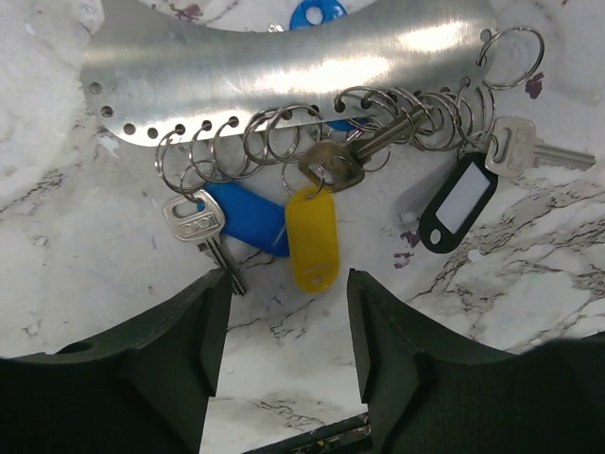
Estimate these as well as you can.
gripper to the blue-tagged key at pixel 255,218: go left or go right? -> left
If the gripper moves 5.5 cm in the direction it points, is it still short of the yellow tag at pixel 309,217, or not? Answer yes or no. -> no
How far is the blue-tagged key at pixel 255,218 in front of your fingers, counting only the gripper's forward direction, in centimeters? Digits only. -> 2.3
